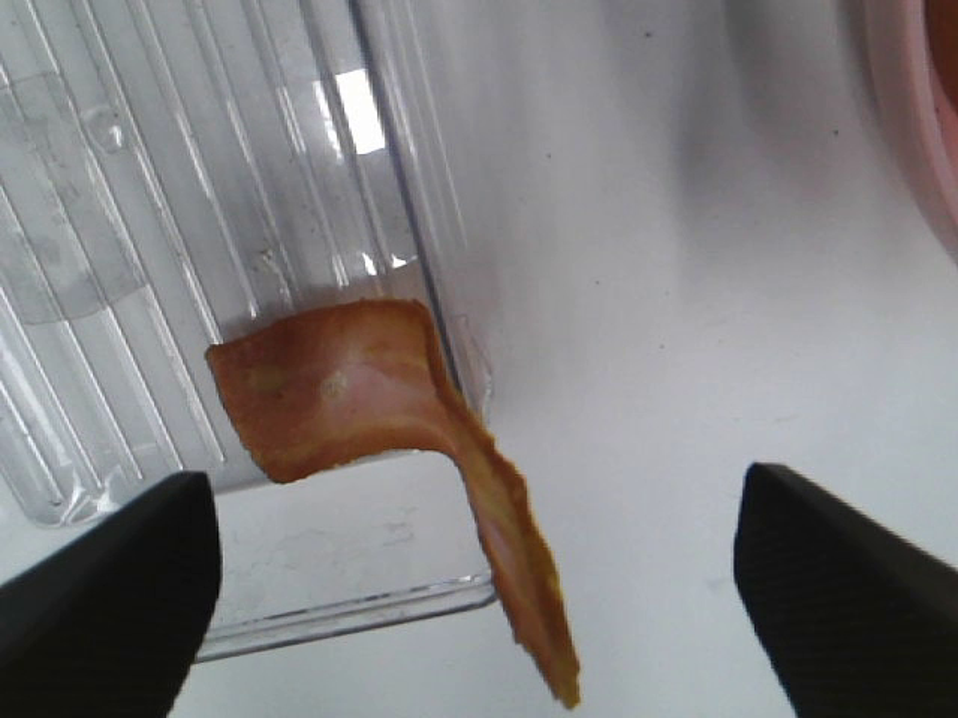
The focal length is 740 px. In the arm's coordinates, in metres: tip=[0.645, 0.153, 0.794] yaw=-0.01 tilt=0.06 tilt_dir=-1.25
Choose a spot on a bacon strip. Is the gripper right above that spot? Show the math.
Bacon strip: pixel (337, 385)
Going straight down, the gripper lands at: (466, 345)
Error right in the picture ~ -0.031 m
Error up in the picture ~ -0.008 m
Picture right, in the arm's axes = (cos(yaw), sin(yaw)) = (cos(-0.01), sin(-0.01)) = (1.000, -0.010)
Picture up, in the arm's axes = (-sin(yaw), cos(yaw)) = (0.010, 1.000)
Move = error right * picture right + error up * picture up = -0.031 * (1.000, -0.010) + (-0.008) * (0.010, 1.000) = (-0.031, -0.008) m
New position = tip + move = (0.645, 0.153) + (-0.031, -0.008) = (0.614, 0.145) m
Distance to move = sqrt((-0.031)**2 + (-0.008)**2) = 0.032 m
Lined up (within 0.02 m)? 0.032 >= 0.02, so no
